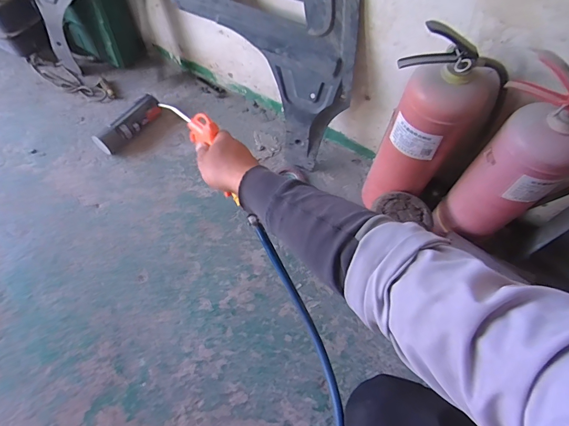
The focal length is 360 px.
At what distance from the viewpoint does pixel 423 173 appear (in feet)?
2.483

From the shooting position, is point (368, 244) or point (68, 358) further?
point (68, 358)

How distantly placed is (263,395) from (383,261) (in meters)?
0.504

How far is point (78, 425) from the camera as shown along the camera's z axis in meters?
0.679

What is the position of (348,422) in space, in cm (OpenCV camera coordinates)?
(8.2, 27.1, 47.0)

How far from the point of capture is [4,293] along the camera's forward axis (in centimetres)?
78.6

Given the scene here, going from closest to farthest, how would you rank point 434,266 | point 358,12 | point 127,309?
1. point 434,266
2. point 358,12
3. point 127,309

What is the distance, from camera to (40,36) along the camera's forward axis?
1.096m

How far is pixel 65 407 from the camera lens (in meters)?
0.690

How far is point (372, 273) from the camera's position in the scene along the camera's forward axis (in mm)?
360

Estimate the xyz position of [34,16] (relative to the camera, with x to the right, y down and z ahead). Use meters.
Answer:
(-0.746, -0.588, 1.065)

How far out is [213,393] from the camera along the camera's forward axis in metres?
0.717

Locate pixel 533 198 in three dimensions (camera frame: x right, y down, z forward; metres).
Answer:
(0.421, -0.024, 0.626)

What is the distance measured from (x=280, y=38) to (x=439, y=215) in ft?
1.712

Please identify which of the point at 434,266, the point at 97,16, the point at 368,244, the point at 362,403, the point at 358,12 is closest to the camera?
the point at 434,266

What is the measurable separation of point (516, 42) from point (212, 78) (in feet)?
2.590

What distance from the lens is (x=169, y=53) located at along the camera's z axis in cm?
110.3

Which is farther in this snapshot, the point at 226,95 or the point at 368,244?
the point at 226,95

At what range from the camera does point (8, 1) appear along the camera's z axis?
3.331 feet

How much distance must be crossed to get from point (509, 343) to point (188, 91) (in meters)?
1.057

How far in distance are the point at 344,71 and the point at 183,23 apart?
1.666 feet

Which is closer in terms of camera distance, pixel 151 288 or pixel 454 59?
pixel 454 59

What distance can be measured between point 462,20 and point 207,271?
2.274 feet
